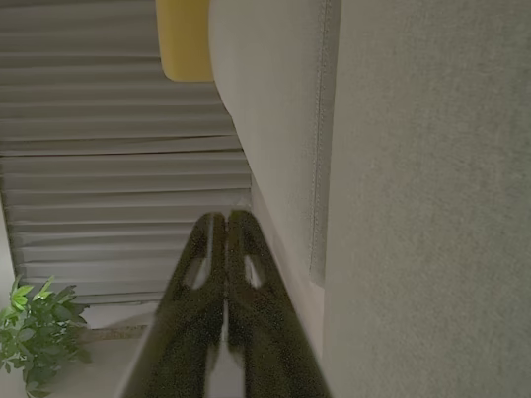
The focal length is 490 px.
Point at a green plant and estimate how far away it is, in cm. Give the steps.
Position in the image: (38, 324)
Edge pixels: (38, 290), (44, 396)
Apparent span = sqrt((44 - 38)^2 + (396 - 290)^2) = 106 px
True span: about 73.1 cm
Distance = focal length * true span / apparent span = 490 * 73.1 / 106 = 337.9 cm
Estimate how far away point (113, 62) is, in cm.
365.3
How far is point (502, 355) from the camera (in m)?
0.176
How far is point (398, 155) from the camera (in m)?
0.254
